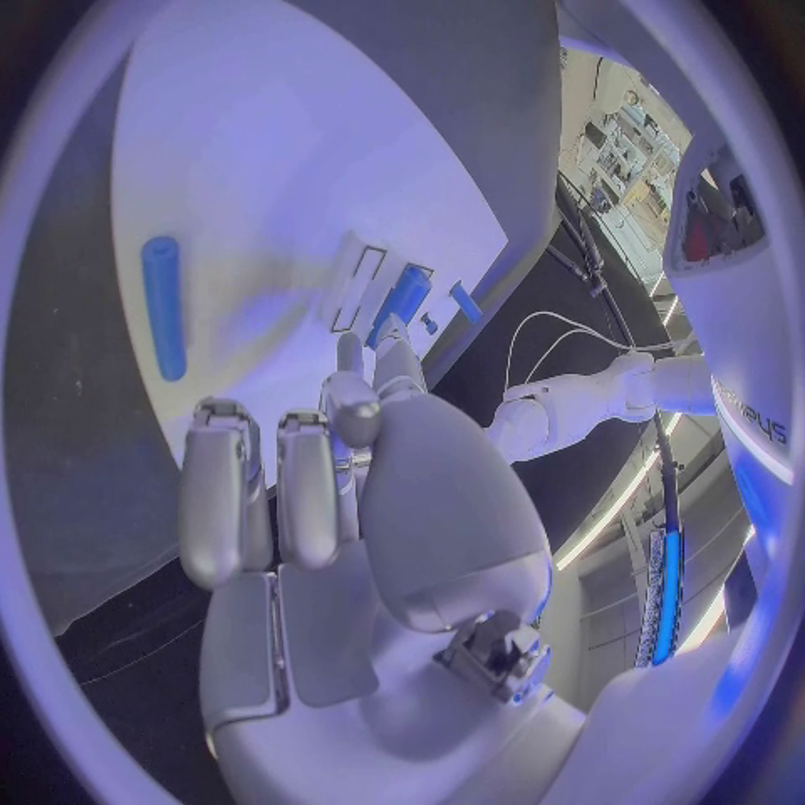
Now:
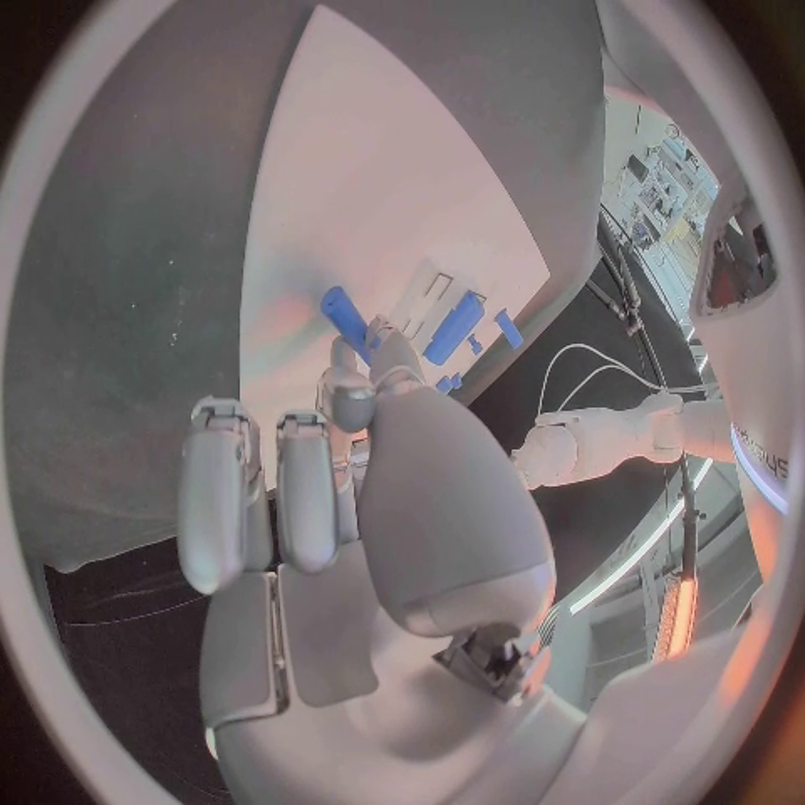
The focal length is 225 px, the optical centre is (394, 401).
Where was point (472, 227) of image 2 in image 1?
[406, 188]
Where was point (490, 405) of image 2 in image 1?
[453, 385]
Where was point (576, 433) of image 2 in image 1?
[546, 404]
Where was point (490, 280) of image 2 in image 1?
[438, 251]
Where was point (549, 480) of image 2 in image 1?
[522, 455]
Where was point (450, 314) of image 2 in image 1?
[390, 294]
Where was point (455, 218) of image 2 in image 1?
[382, 179]
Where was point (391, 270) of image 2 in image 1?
[307, 252]
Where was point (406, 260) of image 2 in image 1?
[325, 237]
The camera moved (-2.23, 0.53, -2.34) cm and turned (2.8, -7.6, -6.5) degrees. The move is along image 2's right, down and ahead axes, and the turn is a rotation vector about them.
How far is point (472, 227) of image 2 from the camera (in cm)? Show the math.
In image 1: (406, 188)
Lens distortion: too large to triangulate
Depth by eye ≈ 14.0 cm
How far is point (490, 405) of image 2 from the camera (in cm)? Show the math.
In image 1: (453, 385)
Lens distortion: small
With the camera's turn undone = (453, 385) rotated by (-2.8, 7.6, 6.5) degrees = (487, 404)
Disparity in x = 487 − 490 = -3 px, too small to triangulate
Depth by eye ≈ 82.4 cm
